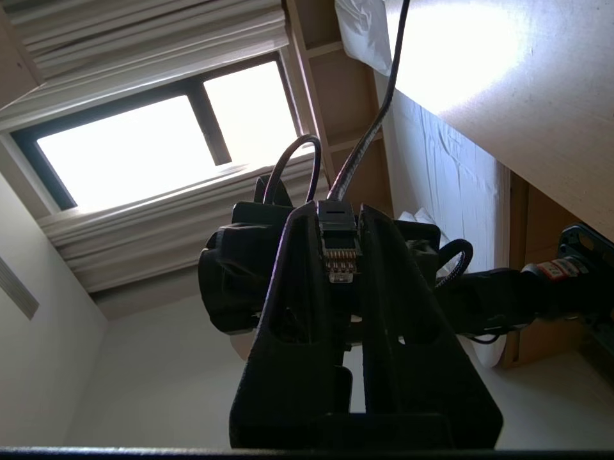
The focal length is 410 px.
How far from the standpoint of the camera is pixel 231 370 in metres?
2.48

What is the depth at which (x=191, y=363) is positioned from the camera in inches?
101.49

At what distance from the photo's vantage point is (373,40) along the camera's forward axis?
1.86 meters

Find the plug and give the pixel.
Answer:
[339, 255]

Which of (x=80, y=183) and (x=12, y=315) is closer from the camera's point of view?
(x=12, y=315)

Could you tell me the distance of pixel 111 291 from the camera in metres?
3.03

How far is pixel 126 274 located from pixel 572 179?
2968 mm

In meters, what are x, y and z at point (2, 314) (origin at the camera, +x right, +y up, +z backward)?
(-1.621, -0.451, -2.158)

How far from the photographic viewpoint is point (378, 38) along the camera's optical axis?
1792 millimetres

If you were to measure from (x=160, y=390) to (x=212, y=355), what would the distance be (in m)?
0.36

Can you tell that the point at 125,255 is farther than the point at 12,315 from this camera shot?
Yes

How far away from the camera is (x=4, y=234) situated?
2.32 metres

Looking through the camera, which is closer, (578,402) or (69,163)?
(578,402)

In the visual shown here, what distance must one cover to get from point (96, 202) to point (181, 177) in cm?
60.6

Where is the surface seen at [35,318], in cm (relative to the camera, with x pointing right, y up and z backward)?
(-159.5, -52.0, -238.4)

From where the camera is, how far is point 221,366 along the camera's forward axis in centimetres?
250.8

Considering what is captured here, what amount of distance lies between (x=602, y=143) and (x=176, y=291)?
299.8cm

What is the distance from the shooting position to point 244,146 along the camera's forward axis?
9.170 feet
